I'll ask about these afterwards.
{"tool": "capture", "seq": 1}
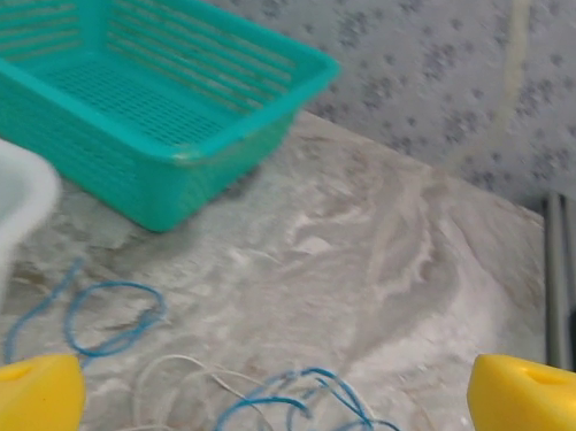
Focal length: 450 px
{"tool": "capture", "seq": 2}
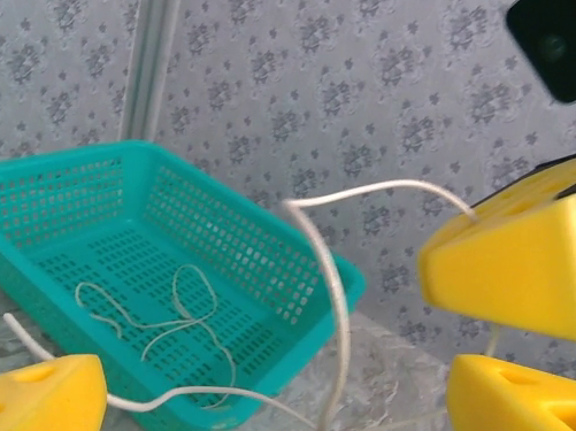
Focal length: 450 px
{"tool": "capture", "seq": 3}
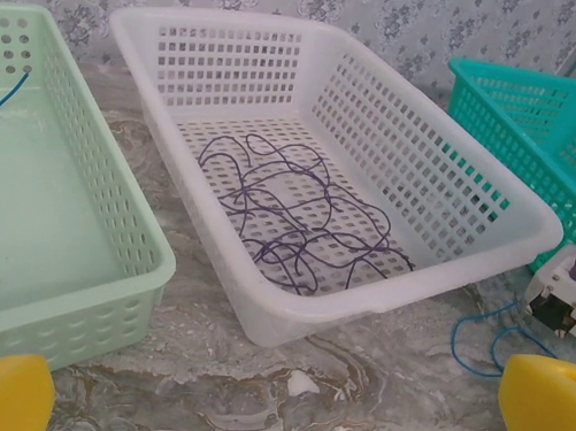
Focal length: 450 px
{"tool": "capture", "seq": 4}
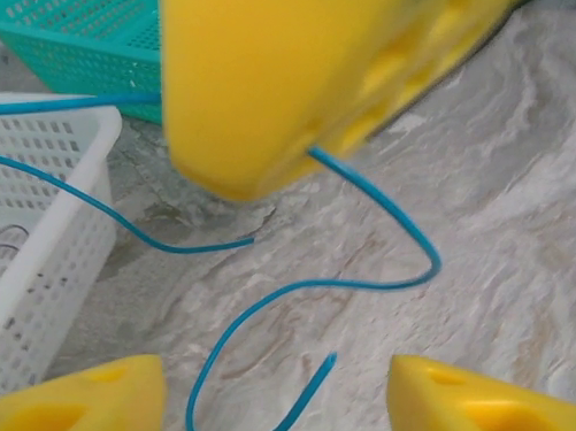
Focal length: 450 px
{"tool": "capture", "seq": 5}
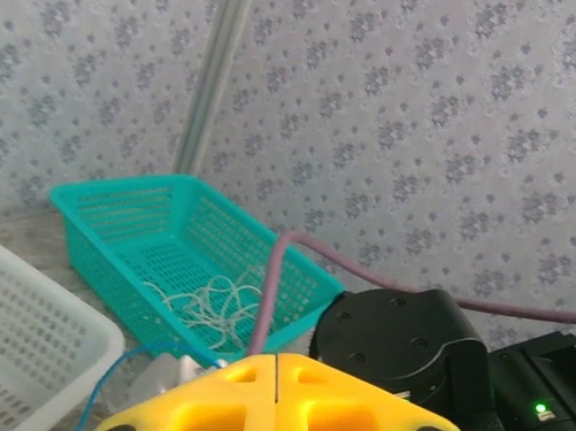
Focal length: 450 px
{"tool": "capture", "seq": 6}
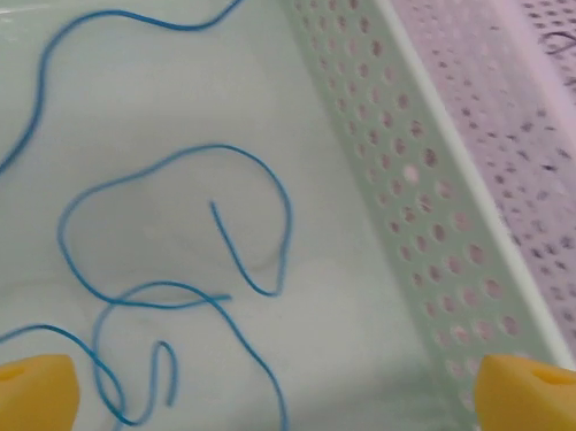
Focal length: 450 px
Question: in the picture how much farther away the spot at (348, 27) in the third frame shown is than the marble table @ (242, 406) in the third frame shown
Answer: 32.7 cm more distance.

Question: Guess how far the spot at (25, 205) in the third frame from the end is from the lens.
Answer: Looks like 35.3 cm.

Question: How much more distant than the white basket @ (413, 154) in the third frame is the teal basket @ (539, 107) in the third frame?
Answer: Roughly 18.8 cm farther from the camera.

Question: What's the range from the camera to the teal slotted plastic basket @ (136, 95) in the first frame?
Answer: I'd estimate 50.3 cm.

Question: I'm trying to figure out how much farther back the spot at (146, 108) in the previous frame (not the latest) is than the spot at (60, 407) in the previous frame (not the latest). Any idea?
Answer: Roughly 46.7 cm farther from the camera.

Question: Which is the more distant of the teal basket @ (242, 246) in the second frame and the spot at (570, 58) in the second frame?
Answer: The teal basket @ (242, 246) in the second frame.

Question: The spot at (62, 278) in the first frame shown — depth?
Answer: Its depth is about 30.3 cm.

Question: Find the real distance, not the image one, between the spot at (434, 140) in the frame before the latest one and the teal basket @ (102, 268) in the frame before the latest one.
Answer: About 49.4 cm.

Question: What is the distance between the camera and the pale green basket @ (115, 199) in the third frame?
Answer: It's 29.4 cm away.

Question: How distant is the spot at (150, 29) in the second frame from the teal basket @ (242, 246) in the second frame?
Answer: It comes to 37.2 cm.

